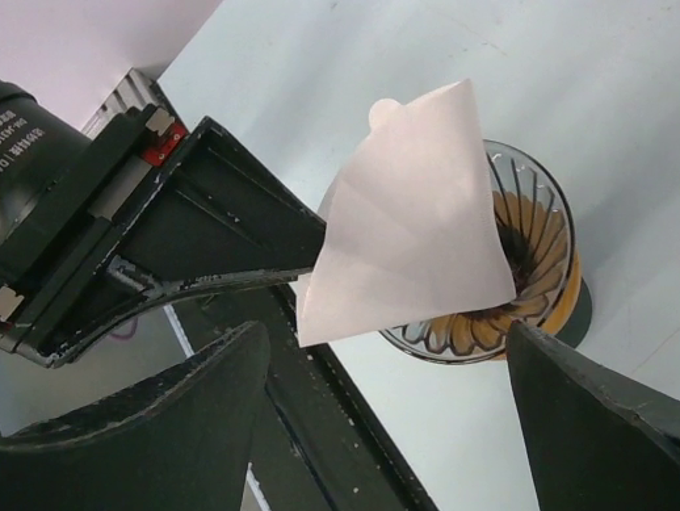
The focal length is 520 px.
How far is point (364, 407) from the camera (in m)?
0.481
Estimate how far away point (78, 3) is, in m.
0.646
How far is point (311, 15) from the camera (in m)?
0.607
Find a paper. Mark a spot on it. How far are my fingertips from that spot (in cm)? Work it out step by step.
Where the fingertips would meet: pixel (386, 331), depth ≈ 14.9 cm
Paper: pixel (412, 251), depth ≈ 22.9 cm
Forward = object depth − fingertip depth = 22.9 − 14.9 = 8.0 cm
Right of the fingertips ≈ 1.1 cm
Down from the fingertips ≈ -2.7 cm
Total distance = √(forward² + right² + down²) = √(8.0² + 1.1² + (-2.7)²) = 8.5 cm
